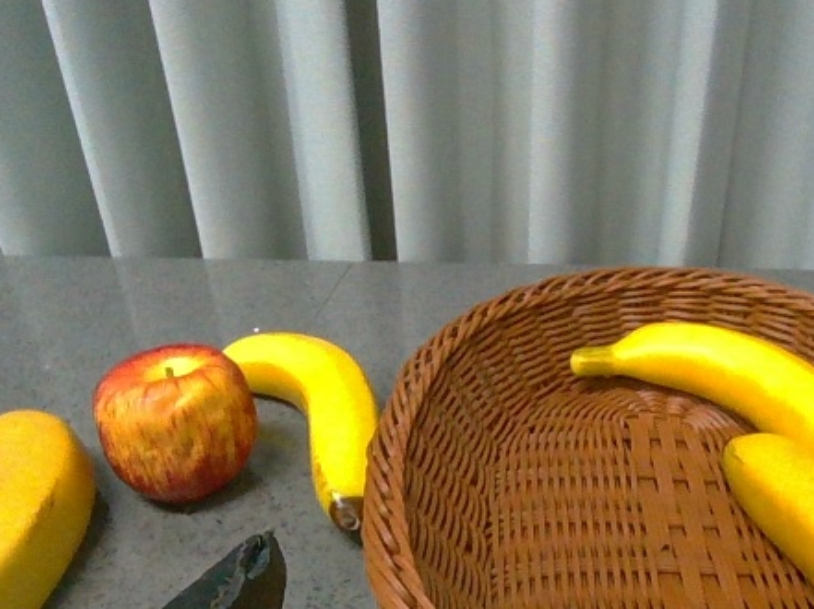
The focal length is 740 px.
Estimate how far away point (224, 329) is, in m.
0.521
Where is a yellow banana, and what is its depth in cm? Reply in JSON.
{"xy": [303, 370], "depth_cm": 39.5}
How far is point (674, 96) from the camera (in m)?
0.593
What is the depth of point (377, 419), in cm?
35.9
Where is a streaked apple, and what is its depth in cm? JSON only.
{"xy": [172, 406], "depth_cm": 32.6}
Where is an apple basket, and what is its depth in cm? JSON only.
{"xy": [578, 587], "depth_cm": 29.0}
